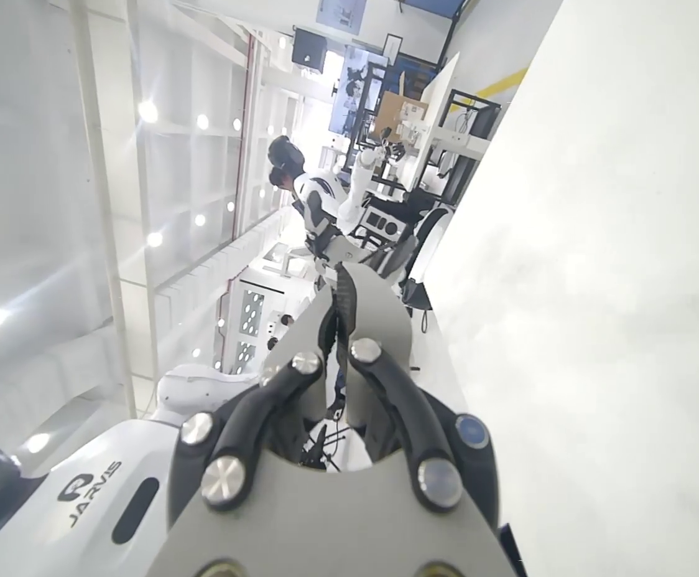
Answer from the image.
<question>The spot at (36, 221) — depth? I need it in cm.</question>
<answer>263.0 cm</answer>
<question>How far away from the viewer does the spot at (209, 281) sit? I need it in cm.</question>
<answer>457.9 cm</answer>
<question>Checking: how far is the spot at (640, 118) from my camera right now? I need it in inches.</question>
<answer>8.7 in</answer>
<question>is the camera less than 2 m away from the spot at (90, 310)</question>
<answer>Nope</answer>
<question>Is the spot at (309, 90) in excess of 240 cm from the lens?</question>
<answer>Yep</answer>
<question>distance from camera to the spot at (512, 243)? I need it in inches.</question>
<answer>14.1 in</answer>
